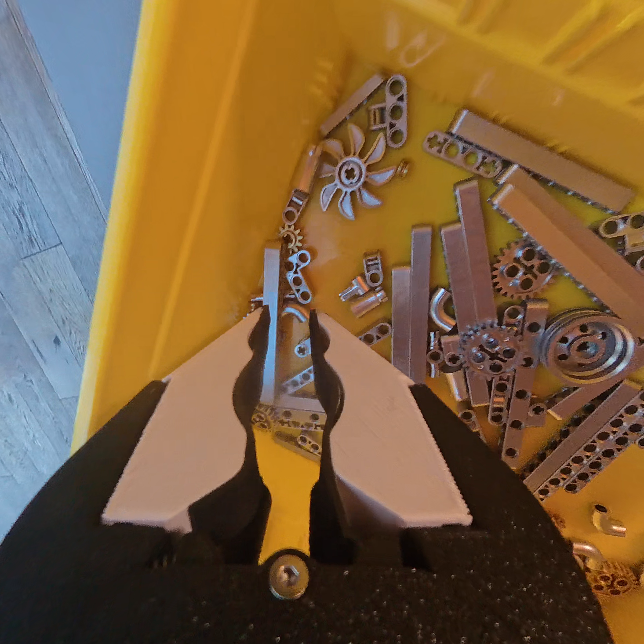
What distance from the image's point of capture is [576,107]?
112 millimetres

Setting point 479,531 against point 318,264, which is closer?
point 479,531

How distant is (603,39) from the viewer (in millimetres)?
83

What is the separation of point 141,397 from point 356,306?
0.353 ft

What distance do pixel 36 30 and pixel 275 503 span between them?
0.25 metres

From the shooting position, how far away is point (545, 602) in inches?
2.05

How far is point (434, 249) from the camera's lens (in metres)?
0.16

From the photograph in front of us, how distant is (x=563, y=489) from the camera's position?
0.613 feet

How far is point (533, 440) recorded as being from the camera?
18.1cm

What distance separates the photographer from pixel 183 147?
3.33 inches

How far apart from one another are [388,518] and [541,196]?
0.442ft

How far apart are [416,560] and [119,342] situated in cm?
9.0

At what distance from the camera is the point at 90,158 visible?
18.1 cm

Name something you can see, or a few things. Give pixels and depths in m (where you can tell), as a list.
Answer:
- grey fan blade (350, 175): 0.157 m
- yellow bin (220, 113): 0.092 m
- upright grey beam (271, 296)

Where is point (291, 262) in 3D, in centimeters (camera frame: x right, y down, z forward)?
(-1.6, -2.7, 17.3)

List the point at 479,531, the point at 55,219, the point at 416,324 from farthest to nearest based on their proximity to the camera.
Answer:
the point at 55,219
the point at 416,324
the point at 479,531

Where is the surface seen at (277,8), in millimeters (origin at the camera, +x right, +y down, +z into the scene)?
(-12, -75, 93)
